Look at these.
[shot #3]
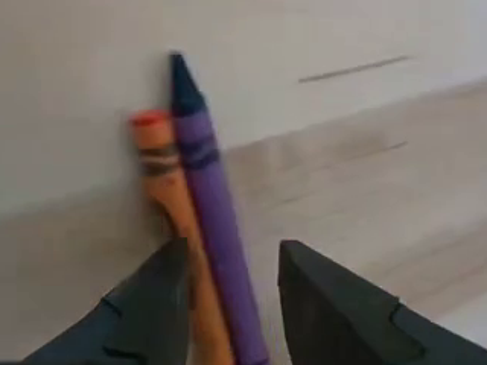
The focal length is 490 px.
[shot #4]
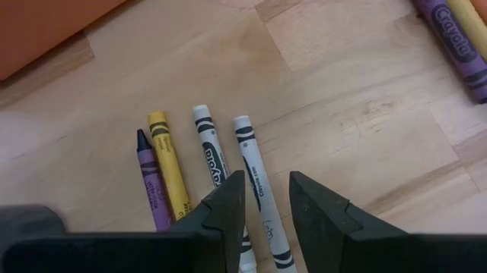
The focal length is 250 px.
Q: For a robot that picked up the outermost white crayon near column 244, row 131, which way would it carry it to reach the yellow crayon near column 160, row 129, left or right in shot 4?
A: Left
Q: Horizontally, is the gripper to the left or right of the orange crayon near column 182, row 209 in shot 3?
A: Right
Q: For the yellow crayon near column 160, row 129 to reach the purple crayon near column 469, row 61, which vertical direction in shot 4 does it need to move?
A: Up
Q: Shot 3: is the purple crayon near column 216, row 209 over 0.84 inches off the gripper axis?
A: No
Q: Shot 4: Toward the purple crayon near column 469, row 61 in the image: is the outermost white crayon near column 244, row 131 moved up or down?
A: Up
